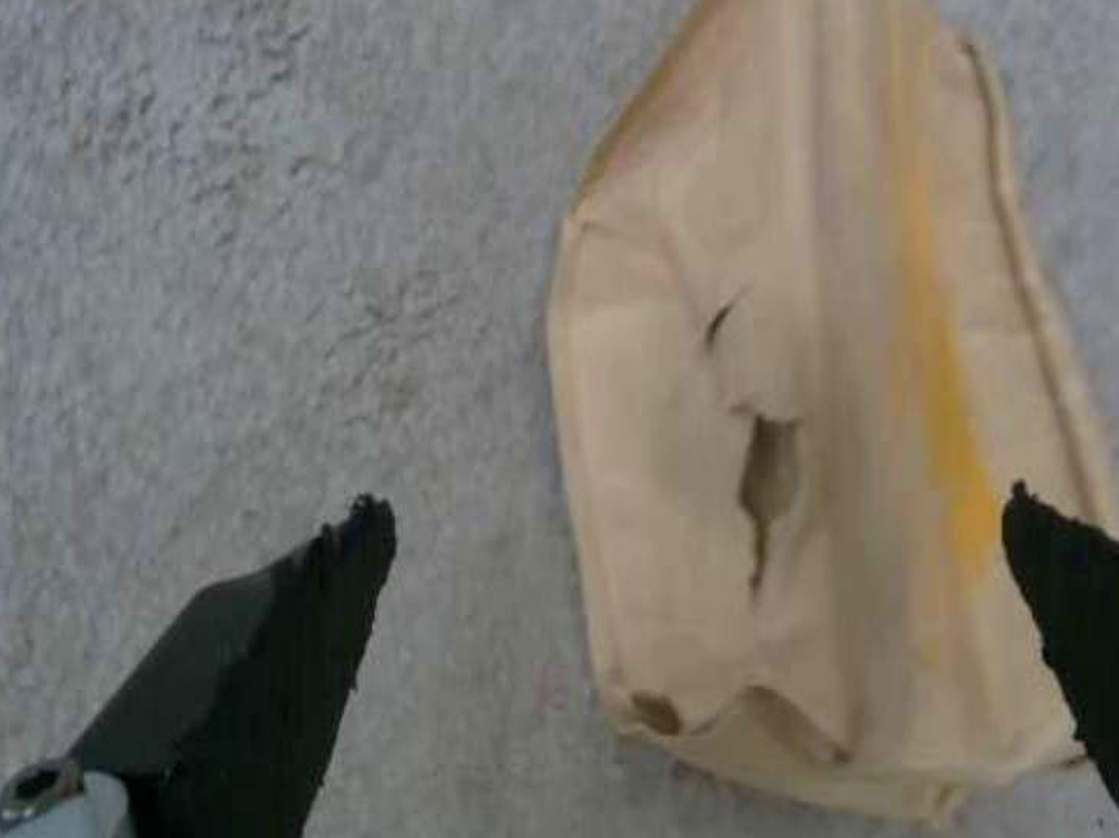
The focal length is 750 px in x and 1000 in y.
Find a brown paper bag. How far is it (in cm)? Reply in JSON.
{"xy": [814, 363], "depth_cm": 16.1}
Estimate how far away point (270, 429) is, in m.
0.203
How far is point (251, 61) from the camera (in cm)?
22.0
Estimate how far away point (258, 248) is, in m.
0.211
